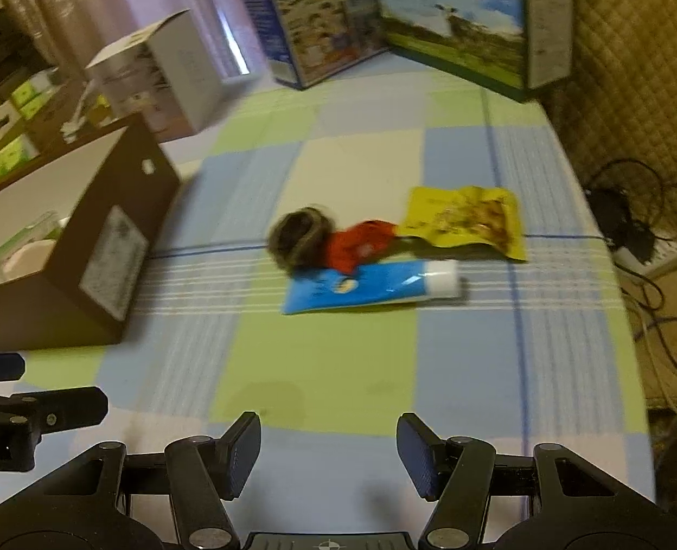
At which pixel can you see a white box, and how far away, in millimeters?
(167, 80), 487 millimeters

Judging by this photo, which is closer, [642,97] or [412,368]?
[412,368]

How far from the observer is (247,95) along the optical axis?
2.008ft

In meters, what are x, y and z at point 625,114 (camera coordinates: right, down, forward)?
(0.485, -0.291, 0.526)

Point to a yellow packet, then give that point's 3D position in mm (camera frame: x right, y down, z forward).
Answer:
[465,216], at (102, -49, 315)

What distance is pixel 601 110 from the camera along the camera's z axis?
526 mm

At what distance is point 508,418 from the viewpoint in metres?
0.225

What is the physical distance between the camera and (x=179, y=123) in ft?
1.801

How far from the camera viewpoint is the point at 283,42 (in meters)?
0.504

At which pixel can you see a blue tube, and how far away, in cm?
[367, 289], 30.2 cm

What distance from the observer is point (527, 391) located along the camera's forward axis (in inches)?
9.16

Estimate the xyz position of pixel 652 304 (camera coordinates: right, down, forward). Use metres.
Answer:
(0.540, 0.031, 0.543)

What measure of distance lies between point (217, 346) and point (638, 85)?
0.728m

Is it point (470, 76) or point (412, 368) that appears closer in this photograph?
point (412, 368)

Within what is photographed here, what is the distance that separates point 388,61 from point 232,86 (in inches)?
10.80

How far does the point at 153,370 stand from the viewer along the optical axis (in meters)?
0.314

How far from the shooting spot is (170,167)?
1.510ft

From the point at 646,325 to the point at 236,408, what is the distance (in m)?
0.634

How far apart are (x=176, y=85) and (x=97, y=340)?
0.373m

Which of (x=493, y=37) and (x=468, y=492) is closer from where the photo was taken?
(x=468, y=492)
